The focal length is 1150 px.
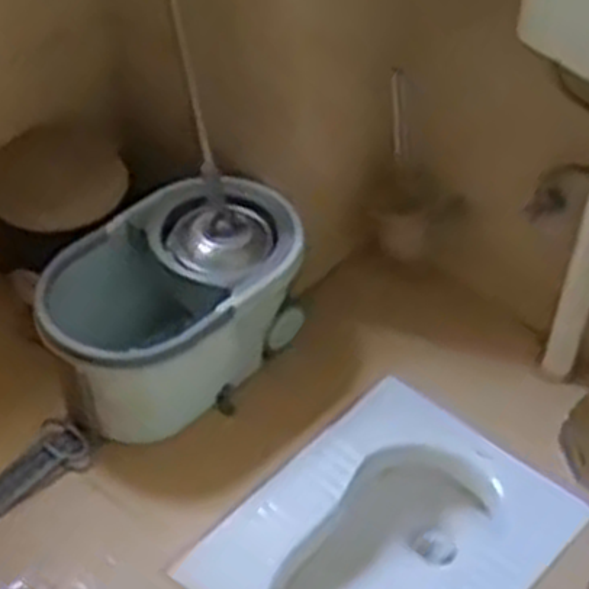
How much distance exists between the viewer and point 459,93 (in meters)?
1.678

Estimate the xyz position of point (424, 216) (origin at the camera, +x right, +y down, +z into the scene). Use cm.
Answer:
(20.8, -12.3, 185.6)

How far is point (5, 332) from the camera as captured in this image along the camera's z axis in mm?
1874

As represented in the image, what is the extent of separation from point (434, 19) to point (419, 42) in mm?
54

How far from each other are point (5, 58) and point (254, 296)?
20.09 inches

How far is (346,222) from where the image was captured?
75.82 inches

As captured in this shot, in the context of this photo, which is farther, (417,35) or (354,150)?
(354,150)

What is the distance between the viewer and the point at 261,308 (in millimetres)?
1772

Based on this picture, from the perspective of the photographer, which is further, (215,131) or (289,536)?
(215,131)

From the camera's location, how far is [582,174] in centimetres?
165.2

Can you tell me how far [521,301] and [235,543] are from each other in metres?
0.619

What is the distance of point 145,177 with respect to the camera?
1890mm

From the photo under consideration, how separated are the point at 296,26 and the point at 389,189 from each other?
298 millimetres

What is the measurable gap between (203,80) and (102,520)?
685 mm

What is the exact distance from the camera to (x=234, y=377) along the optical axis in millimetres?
1793

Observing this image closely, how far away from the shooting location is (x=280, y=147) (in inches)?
73.48

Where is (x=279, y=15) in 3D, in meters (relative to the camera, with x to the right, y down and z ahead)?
(-0.022, -0.404, 1.717)

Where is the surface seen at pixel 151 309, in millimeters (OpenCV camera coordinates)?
(-219, 25, 1774)

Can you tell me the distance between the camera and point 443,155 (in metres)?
1.770

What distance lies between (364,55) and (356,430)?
553mm

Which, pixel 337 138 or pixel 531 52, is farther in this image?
pixel 337 138
